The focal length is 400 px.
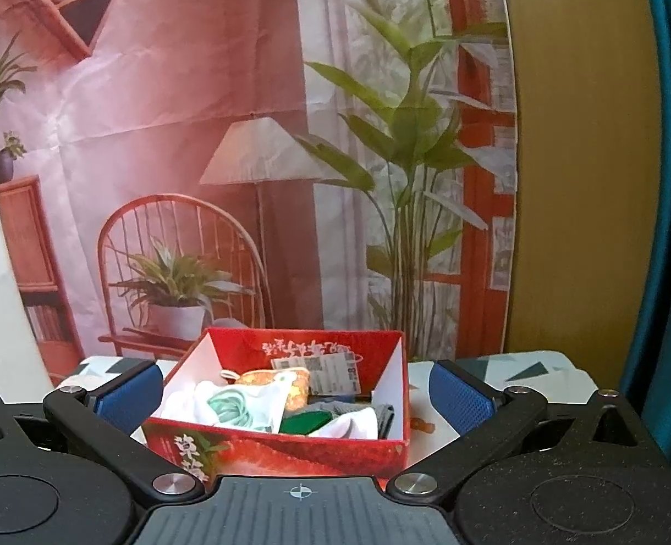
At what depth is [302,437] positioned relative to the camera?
1.301ft

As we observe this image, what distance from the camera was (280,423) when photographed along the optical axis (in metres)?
0.475

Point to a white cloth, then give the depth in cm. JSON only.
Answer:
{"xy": [354, 424], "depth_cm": 42.8}

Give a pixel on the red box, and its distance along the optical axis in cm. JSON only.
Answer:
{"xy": [282, 449], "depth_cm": 40.4}

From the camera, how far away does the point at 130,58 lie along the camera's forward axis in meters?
0.689

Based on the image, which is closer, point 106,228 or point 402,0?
point 402,0

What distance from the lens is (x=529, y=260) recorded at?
2.515 ft

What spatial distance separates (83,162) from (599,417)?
0.979m

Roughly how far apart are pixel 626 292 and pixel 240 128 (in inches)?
34.06

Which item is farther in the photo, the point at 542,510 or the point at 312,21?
the point at 312,21

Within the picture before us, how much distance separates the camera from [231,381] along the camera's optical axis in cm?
65.5

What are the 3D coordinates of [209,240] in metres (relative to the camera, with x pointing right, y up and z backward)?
(-0.260, 0.066, -0.824)

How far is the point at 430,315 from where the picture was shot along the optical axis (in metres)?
0.841

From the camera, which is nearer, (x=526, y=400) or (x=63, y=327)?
(x=526, y=400)

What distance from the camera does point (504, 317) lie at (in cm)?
82.5

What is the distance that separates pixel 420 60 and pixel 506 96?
175 mm

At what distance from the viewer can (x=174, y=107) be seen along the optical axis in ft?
2.383

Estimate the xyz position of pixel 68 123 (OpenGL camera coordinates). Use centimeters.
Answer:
(-59.9, 34.2, -74.4)

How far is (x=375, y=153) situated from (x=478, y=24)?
32.7 cm
